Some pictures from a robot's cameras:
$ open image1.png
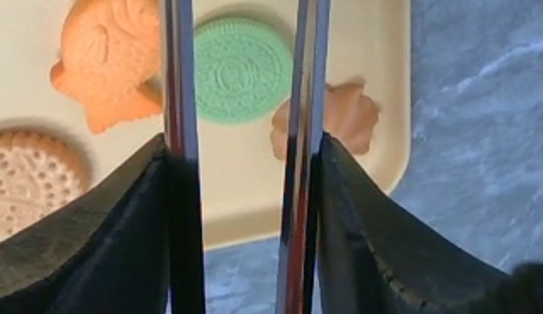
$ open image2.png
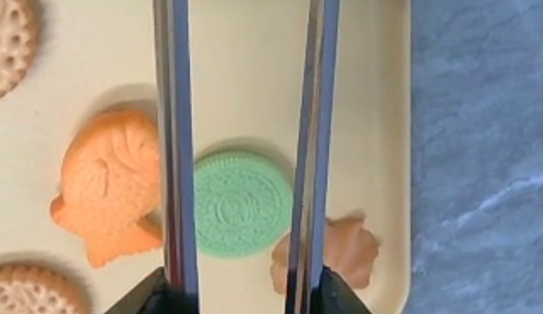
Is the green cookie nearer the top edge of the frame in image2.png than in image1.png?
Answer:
No
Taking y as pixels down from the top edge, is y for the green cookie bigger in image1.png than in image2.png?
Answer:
No
